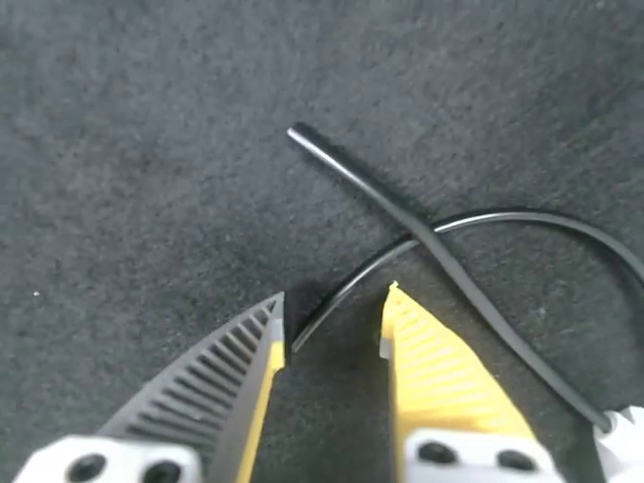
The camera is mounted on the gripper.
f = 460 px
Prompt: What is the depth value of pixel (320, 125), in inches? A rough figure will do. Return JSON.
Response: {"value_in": 4}

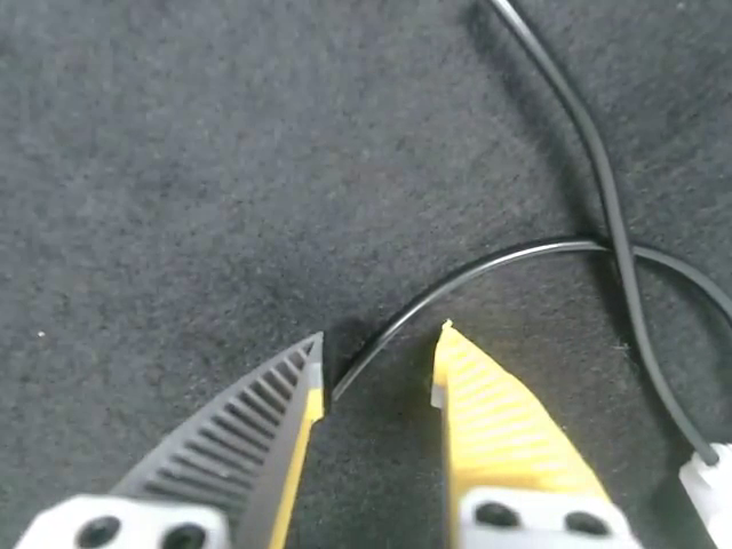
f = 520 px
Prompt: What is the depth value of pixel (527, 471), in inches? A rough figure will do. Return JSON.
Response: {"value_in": 3}

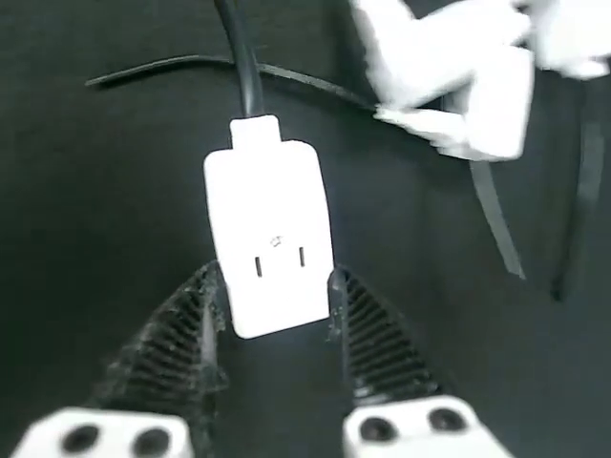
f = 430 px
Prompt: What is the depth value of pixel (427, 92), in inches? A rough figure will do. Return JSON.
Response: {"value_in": 7}

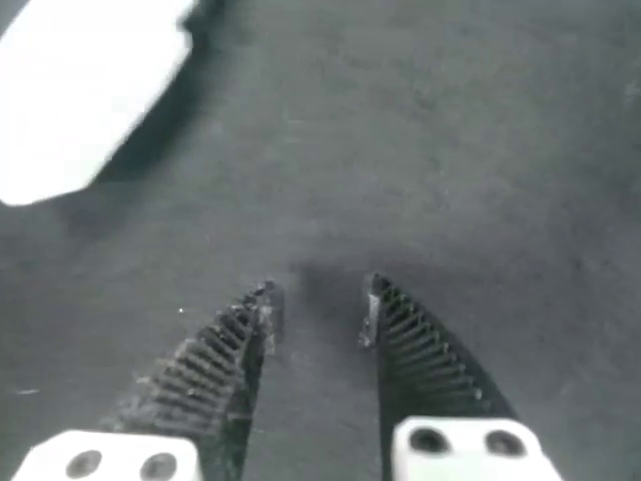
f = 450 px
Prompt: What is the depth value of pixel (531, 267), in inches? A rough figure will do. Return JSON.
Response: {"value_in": 5}

